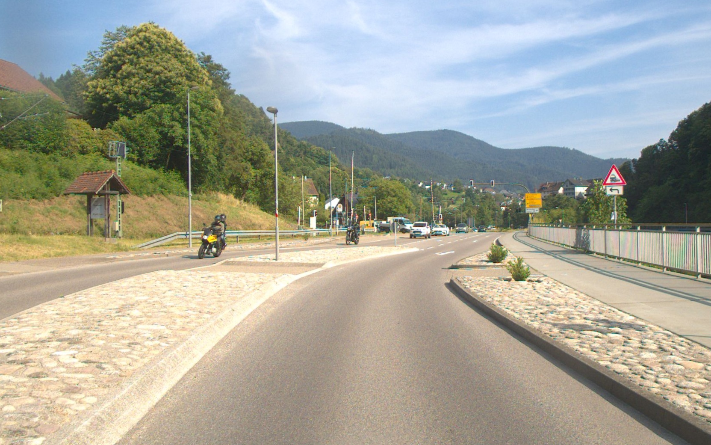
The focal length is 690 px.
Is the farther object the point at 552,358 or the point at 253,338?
the point at 253,338

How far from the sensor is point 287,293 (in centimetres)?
1594

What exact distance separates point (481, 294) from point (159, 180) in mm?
61782

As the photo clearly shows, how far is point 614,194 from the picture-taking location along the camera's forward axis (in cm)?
2477

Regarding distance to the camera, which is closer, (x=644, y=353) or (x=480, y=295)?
(x=644, y=353)

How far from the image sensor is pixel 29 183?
5030 centimetres

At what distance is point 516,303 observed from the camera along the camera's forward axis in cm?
1197

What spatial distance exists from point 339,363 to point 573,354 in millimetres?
2530

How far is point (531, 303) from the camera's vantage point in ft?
39.7

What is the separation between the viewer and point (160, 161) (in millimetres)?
70154

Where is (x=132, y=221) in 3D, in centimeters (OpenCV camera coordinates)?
(-1783, -10, 5591)

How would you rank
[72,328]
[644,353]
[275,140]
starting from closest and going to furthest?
[644,353]
[72,328]
[275,140]

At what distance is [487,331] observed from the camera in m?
9.77

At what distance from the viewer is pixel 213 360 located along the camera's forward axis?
7.48 meters

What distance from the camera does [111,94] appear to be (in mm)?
69197

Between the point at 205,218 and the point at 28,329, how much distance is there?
60.0m

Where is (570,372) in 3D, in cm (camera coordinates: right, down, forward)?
(218, 145, 692)

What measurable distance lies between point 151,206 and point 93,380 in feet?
188

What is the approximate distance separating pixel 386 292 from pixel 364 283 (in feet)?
10.5

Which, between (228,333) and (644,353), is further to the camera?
(228,333)

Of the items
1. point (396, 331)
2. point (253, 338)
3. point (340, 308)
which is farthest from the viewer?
point (340, 308)

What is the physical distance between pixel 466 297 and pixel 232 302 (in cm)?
492

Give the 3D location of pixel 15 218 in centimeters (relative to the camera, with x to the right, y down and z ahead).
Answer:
(-2173, -28, 4498)
